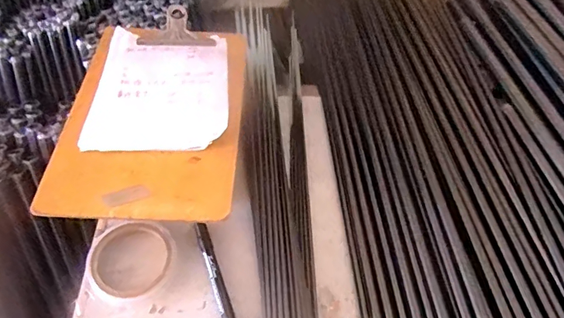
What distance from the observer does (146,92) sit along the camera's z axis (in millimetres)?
515

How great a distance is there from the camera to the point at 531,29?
0.694m

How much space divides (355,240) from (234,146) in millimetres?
193

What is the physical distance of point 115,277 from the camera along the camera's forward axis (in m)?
0.496

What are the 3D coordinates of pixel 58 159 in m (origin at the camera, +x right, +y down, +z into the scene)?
(-0.231, 0.000, 0.454)

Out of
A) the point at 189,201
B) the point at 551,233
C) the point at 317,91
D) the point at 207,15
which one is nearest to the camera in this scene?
the point at 189,201

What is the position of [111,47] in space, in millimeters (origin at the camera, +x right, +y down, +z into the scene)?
(-215, -140, 556)

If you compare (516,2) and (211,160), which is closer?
(211,160)

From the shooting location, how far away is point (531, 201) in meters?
0.554

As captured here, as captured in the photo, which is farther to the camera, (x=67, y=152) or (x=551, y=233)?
(x=551, y=233)

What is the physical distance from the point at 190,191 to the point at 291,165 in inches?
7.15

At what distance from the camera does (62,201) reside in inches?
17.17

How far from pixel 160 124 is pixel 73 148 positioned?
0.092 m

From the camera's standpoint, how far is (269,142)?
580 mm

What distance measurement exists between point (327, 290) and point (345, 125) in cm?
24.3

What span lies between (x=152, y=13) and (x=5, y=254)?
1.455ft

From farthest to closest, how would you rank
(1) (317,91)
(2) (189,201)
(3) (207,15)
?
(3) (207,15), (1) (317,91), (2) (189,201)

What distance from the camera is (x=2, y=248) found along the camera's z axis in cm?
64.7

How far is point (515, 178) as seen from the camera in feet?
1.881

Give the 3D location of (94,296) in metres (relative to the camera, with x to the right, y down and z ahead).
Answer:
(-0.205, 0.150, 0.481)

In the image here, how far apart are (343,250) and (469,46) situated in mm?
419

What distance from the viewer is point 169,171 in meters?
0.454

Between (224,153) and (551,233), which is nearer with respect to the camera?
(224,153)
